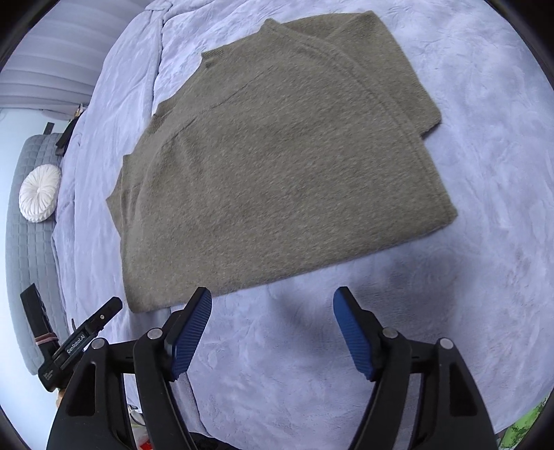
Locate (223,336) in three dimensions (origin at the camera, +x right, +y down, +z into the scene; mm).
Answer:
(-57, 115, 225)

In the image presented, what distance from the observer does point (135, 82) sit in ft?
1.152

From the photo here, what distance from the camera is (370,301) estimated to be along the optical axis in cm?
15.3

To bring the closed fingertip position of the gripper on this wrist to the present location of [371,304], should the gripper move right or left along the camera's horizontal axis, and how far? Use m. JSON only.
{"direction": "right", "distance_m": 0.077}

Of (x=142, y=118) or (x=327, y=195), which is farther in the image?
(x=142, y=118)

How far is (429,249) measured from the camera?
131mm

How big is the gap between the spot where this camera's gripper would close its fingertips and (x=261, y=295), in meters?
0.075

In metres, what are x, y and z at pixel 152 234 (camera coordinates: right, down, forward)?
(-0.174, -0.003, 0.277)

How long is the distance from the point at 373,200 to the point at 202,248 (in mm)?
181

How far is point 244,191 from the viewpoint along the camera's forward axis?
20.6 centimetres

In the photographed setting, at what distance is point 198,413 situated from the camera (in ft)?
0.838

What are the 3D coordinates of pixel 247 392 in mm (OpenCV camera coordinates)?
(-31, 191, 212)

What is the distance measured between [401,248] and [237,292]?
0.159 metres

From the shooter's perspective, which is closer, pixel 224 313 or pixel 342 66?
pixel 342 66

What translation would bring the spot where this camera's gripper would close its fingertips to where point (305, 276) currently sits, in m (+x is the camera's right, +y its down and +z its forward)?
(0.027, -0.002, 0.052)

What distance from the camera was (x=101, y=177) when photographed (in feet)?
1.265

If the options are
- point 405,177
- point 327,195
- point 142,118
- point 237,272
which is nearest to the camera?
point 405,177

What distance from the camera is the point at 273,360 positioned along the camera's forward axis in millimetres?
196

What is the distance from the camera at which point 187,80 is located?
253mm

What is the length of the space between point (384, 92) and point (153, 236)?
328 millimetres

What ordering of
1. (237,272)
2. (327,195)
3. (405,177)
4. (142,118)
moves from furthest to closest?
(142,118) → (237,272) → (327,195) → (405,177)

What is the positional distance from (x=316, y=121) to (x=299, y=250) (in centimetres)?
11.7

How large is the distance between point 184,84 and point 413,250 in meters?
0.373

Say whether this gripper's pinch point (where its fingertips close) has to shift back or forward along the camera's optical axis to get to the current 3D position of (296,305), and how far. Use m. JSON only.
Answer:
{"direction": "forward", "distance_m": 0.056}

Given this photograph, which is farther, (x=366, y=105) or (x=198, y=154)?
(x=198, y=154)

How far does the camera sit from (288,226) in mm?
186

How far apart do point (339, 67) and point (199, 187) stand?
19.9cm
